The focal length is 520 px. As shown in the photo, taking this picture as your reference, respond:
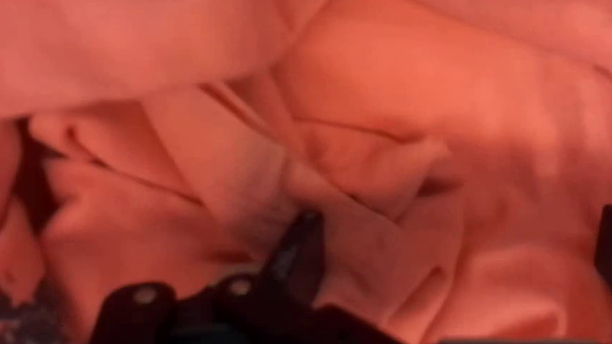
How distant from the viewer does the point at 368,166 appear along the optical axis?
0.146 m

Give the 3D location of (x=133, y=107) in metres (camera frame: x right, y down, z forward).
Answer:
(-0.042, -0.016, 0.133)

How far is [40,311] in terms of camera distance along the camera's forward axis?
12.1 cm

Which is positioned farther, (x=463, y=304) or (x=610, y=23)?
(x=463, y=304)

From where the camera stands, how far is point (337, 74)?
146mm

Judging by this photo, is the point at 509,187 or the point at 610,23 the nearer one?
the point at 610,23

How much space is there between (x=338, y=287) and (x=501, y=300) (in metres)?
0.050

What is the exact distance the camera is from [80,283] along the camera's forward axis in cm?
13.0

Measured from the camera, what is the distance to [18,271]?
0.393 ft

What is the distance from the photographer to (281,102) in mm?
143

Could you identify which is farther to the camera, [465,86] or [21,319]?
[465,86]

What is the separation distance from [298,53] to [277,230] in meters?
0.049

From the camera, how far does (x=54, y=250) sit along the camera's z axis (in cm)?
13.0

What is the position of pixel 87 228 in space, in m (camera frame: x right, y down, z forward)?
(-0.052, 0.014, 0.132)

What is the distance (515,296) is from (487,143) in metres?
0.047

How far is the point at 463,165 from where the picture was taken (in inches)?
5.98

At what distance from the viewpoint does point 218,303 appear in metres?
0.115

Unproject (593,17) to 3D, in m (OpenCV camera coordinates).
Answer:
(0.077, -0.042, 0.133)

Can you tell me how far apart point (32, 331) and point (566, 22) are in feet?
0.487

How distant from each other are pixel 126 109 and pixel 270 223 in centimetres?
4.6

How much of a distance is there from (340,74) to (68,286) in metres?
0.086
